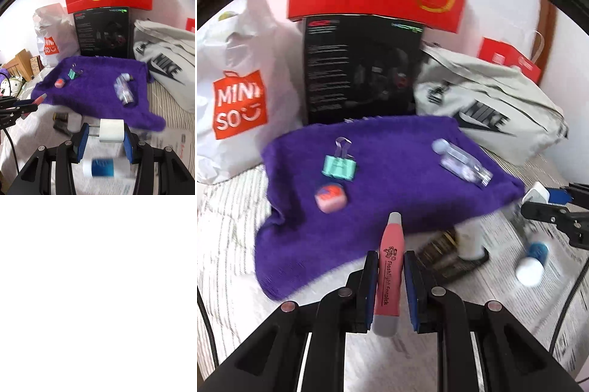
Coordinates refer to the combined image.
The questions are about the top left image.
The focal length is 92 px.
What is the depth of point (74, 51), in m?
0.355
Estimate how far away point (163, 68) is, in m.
0.210
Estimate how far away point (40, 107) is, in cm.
23.9
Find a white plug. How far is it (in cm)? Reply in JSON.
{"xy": [112, 130], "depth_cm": 9.8}
